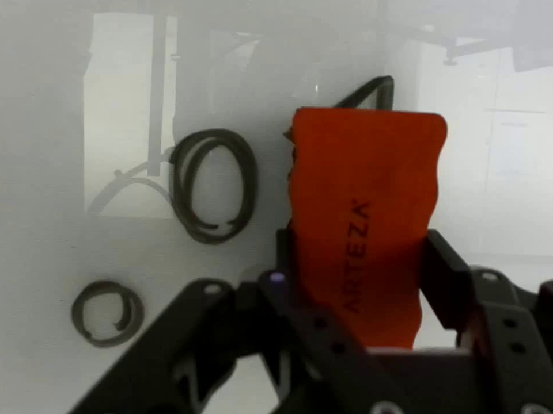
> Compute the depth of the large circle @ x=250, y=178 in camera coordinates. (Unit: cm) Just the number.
19.2
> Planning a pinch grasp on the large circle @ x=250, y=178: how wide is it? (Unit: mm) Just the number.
41
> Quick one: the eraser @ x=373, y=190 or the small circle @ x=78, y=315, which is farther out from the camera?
small circle
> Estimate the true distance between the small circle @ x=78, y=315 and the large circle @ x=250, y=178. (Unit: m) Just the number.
0.104
